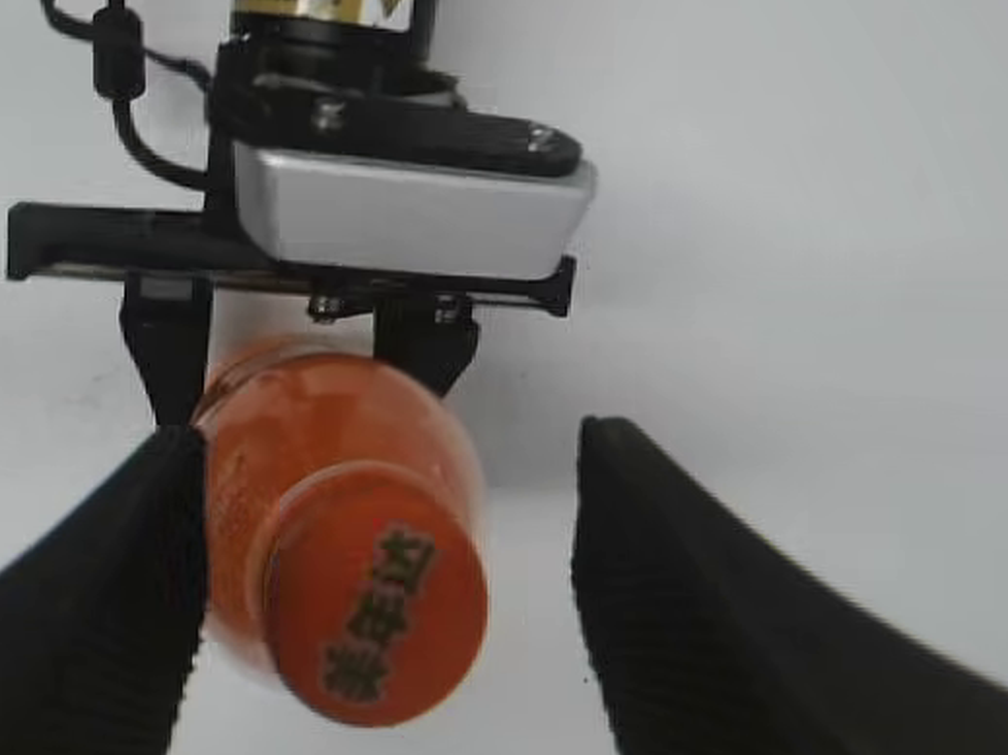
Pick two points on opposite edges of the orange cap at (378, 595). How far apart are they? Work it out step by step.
Physical size ≈ 3.5 cm
Edge pixels: (267, 595), (486, 595)
Apparent size = 486 - 267 = 219 px
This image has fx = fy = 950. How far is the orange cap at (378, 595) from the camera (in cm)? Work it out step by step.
Depth = focal length * physical size / apparent size = 950 * 3.5 / 219 = 15.2 cm
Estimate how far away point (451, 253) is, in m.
0.242
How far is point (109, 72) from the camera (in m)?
0.340
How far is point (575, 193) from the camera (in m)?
0.238
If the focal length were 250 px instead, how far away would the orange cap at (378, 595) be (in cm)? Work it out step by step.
Depth = focal length * physical size / apparent size = 250 * 3.5 / 219 = 4.0 cm
